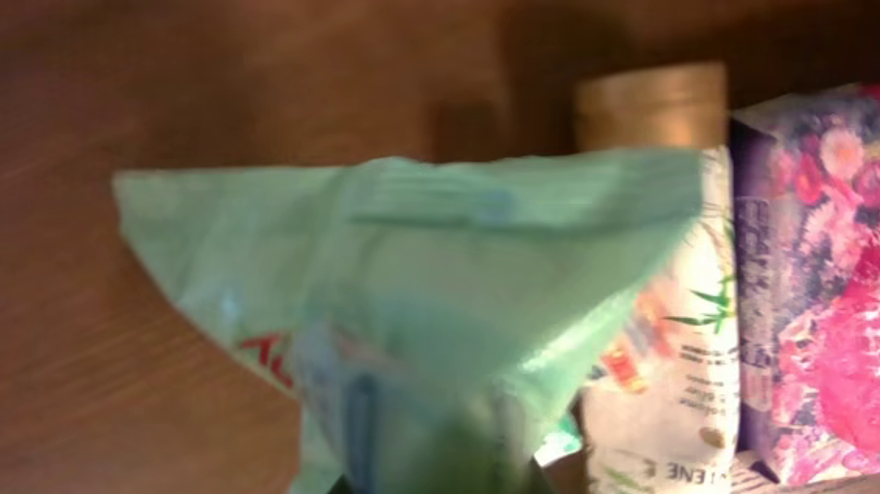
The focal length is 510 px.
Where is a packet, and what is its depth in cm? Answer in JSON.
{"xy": [835, 148], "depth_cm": 15.8}
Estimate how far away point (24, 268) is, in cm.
20.2
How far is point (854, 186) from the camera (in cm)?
15.9
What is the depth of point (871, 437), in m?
0.175
